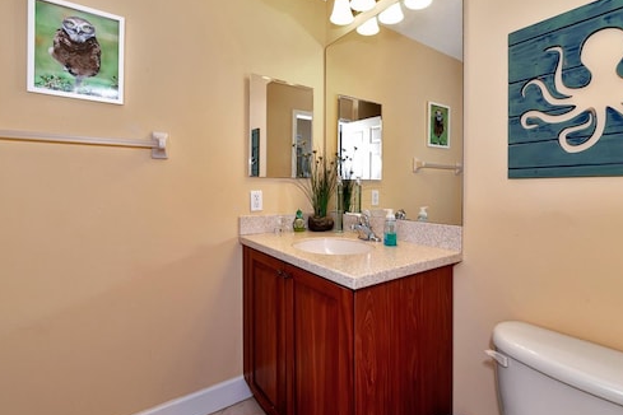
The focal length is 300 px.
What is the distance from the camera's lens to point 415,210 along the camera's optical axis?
56.9 inches

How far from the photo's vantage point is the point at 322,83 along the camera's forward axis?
1949 millimetres

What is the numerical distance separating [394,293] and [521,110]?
782mm

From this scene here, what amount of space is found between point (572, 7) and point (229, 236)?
1722 mm

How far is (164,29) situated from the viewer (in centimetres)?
147

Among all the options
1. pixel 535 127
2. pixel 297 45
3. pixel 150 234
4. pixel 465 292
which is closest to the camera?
pixel 535 127

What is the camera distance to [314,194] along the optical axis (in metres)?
1.93

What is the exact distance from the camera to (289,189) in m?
1.89

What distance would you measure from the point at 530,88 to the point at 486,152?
0.85 ft

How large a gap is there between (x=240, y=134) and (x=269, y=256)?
28.1 inches

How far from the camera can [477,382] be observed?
120 cm

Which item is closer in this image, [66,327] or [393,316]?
[393,316]

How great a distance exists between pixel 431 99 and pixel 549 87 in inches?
18.9

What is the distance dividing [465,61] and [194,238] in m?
1.51

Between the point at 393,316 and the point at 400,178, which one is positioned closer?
the point at 393,316

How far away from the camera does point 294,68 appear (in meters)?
1.84

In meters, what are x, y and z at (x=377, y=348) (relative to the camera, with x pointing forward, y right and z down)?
(1.03, 0.22, 0.46)

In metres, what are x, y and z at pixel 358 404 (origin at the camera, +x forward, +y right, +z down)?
(1.00, 0.15, 0.61)

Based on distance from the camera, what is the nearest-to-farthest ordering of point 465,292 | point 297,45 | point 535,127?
point 535,127
point 465,292
point 297,45

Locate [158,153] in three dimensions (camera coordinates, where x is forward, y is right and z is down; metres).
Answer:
(1.48, -0.71, -0.26)

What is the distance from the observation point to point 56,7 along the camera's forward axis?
1260 millimetres

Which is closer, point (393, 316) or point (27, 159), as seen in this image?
point (393, 316)

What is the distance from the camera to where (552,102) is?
2.98 feet
